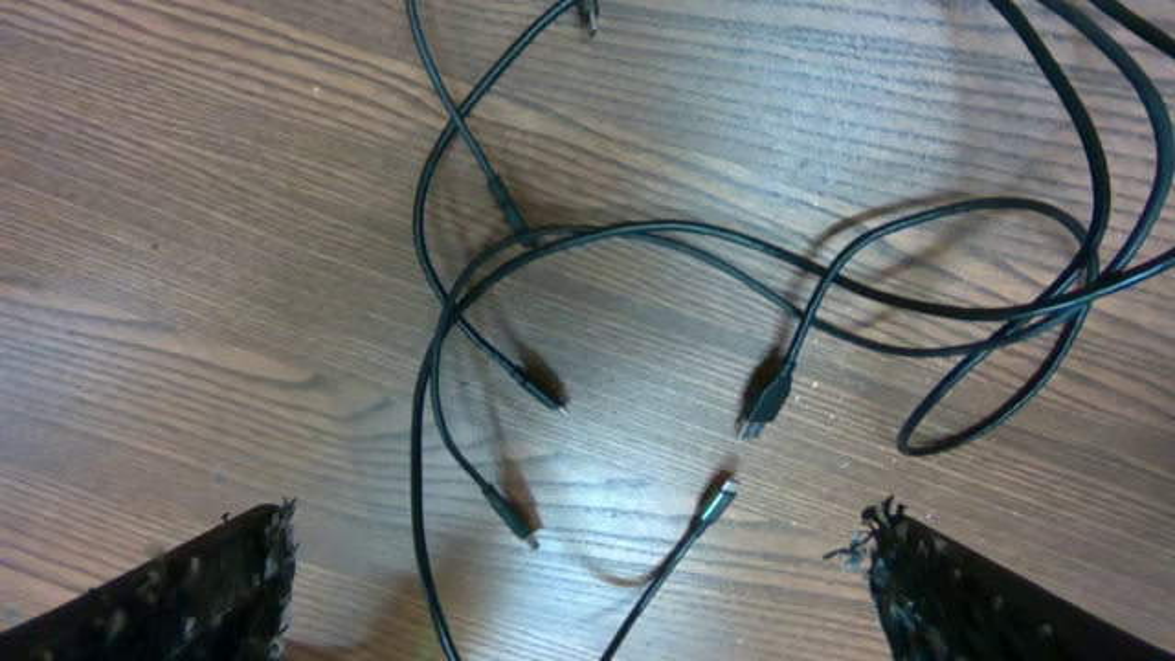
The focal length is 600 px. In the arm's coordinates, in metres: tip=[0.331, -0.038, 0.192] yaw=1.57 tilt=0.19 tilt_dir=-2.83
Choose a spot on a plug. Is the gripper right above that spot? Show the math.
Plug: pixel (764, 403)
Where the gripper would land: (613, 289)
Error right in the picture ~ 0.075 m
Error up in the picture ~ -0.053 m
Picture right, in the arm's axes = (cos(yaw), sin(yaw)) = (cos(1.57), sin(1.57)) = (0.001, 1.000)
Picture up, in the arm's axes = (-sin(yaw), cos(yaw)) = (-1.000, 0.001)
Move = error right * picture right + error up * picture up = 0.075 * (0.001, 1.000) + (-0.053) * (-1.000, 0.001) = (0.053, 0.075) m
Target = tip + move = (0.331, -0.038) + (0.053, 0.075) = (0.384, 0.037) m
Distance to move = sqrt(0.053**2 + 0.075**2) = 0.092 m
Lined up (within 0.02 m)? 0.092 >= 0.02, so no
